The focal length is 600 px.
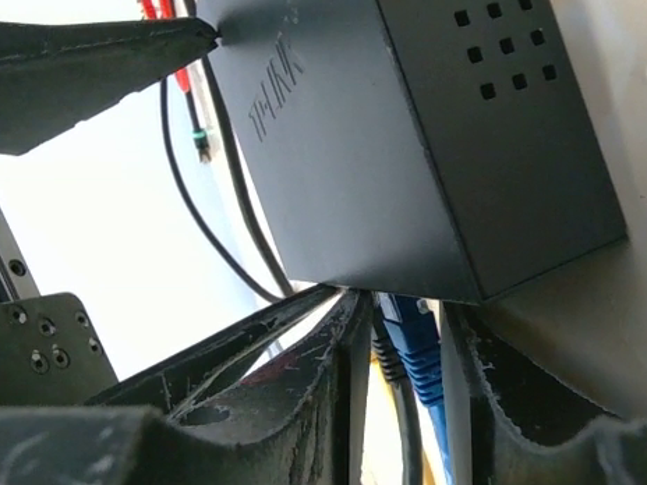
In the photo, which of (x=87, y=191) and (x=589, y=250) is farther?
(x=87, y=191)

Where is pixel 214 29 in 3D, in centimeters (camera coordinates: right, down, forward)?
(-3.2, -6.4, 18.4)

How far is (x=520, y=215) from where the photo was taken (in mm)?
76

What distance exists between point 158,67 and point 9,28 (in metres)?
0.04

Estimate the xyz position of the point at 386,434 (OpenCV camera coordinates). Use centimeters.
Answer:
(3.1, 9.2, 29.3)

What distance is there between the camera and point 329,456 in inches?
3.36

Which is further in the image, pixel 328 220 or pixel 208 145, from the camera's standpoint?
pixel 208 145

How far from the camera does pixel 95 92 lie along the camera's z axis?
19.2 cm

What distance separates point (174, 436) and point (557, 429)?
0.140 feet

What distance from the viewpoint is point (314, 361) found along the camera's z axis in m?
0.10

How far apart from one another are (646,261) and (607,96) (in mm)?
23

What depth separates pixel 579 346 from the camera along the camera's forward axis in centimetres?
10.2

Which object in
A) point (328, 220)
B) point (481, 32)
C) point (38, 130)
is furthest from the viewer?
point (38, 130)

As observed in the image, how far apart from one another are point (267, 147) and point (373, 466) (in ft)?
0.84

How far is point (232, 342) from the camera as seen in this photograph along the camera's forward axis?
0.16m

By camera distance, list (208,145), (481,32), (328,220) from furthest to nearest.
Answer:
1. (208,145)
2. (328,220)
3. (481,32)

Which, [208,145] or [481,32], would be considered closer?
[481,32]

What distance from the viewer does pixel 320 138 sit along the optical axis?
0.12 metres

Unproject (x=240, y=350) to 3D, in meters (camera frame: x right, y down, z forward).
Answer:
(-0.020, 0.027, 0.162)

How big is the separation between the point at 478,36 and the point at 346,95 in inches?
1.01

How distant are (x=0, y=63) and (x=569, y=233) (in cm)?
14.6

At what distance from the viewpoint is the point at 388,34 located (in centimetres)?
7.4

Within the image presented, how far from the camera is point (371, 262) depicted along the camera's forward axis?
113mm
